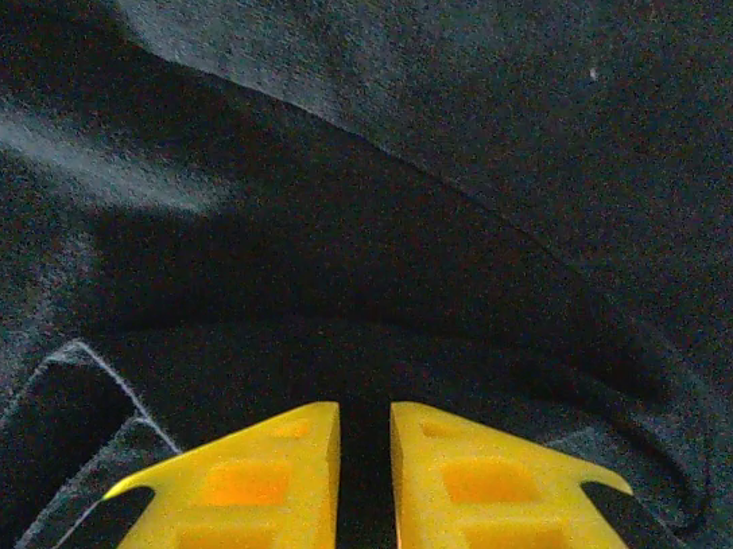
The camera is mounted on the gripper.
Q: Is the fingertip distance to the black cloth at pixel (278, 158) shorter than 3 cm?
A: no
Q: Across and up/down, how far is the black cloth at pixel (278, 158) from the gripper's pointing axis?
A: left by 1.7 cm / up by 4.0 cm
